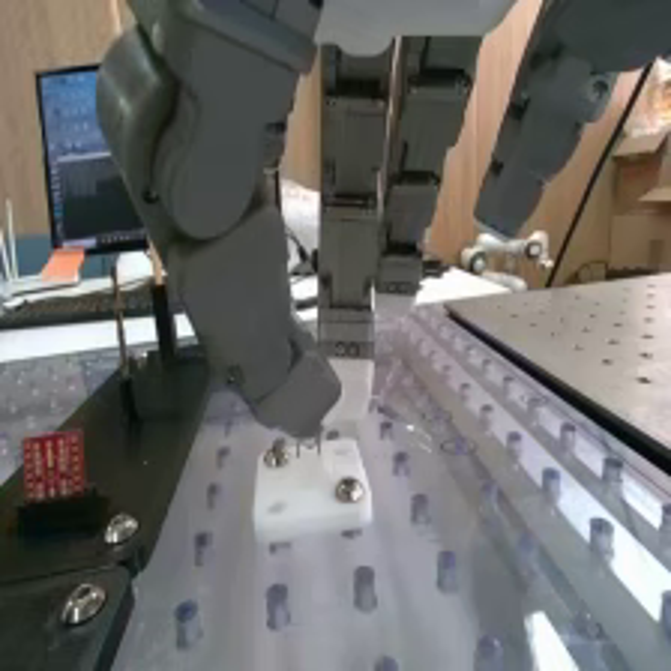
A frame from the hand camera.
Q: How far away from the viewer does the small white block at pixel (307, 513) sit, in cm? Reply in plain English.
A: Seen from the camera, the small white block at pixel (307, 513) lies at a depth of 13.2 cm.
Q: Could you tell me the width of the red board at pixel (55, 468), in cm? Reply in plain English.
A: A grasp on the red board at pixel (55, 468) requires a jaw opening of about 1.9 cm.
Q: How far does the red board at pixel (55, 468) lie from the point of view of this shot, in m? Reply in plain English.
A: From the lens, the red board at pixel (55, 468) is about 0.140 m away.
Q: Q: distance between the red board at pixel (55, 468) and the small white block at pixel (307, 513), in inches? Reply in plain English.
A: The Euclidean distance from the red board at pixel (55, 468) to the small white block at pixel (307, 513) measures 3.5 in.
